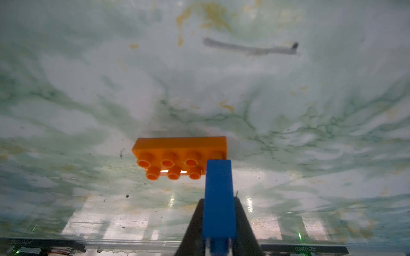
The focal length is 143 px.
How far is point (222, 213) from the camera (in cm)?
6.8
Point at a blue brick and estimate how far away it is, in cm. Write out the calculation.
Position in the image: (218, 194)
Opposite edges: (204, 207), (235, 207)
Apparent size = 235 - 204 = 31 px
Actual size ≈ 1.5 cm
Distance from the camera = focal length × actual size / apparent size = 143 × 1.5 / 31 = 6.9 cm
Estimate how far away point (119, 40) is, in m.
0.062
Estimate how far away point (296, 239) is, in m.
0.279
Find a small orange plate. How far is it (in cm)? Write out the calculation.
Position in the image: (179, 146)
Opposite edges: (136, 159), (226, 157)
Apparent size = √((226 - 136)² + (159 - 157)²) = 90 px
Actual size ≈ 5.8 cm
Distance from the camera = focal length × actual size / apparent size = 143 × 5.8 / 90 = 9.2 cm
